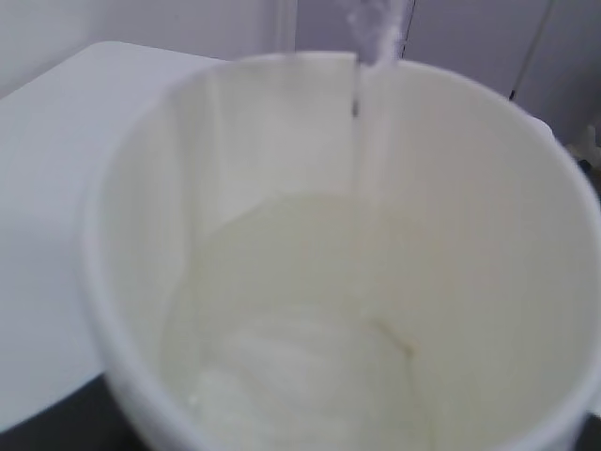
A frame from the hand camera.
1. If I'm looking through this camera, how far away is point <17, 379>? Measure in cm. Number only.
26.7
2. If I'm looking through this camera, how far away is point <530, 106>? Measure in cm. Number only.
147.5
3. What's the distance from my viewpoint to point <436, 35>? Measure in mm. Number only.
1416
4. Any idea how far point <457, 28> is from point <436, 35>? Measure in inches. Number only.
2.5
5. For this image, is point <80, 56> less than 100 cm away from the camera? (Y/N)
Y
